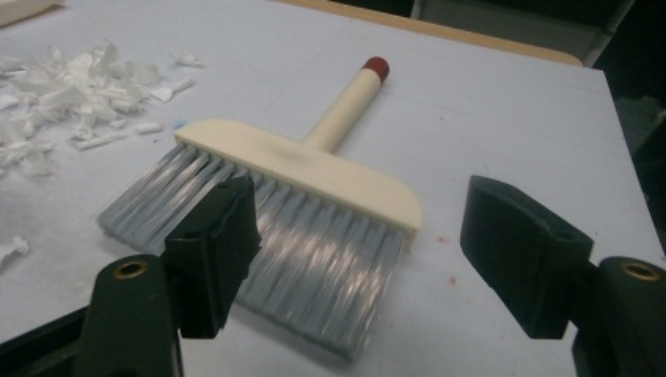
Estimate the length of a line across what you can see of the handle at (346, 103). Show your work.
Actual size ≈ 2.2 cm
Endpoints: (338, 97), (361, 114)
Size in the image = sqrt((361 - 338)^2 + (114 - 97)^2) = 29 px
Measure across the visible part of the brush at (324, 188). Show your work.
Actual size ≈ 15.0 cm
Endpoints: (197, 123), (414, 234)
Size in the image = sqrt((414 - 197)^2 + (234 - 123)^2) = 244 px
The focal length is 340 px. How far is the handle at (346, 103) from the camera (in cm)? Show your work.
Distance = focal length * actual size / size in the image = 340 * 2.2 / 29 = 25.8 cm
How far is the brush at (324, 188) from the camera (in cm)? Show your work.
Distance = focal length * actual size / size in the image = 340 * 15.0 / 244 = 20.9 cm
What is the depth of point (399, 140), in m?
0.261
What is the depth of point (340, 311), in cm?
15.7
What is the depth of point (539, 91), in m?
0.331
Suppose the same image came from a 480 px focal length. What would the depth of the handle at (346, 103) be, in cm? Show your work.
Distance = focal length * actual size / size in the image = 480 * 2.2 / 29 = 36.4 cm
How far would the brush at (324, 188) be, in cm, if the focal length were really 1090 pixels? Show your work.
Distance = focal length * actual size / size in the image = 1090 * 15.0 / 244 = 67.0 cm
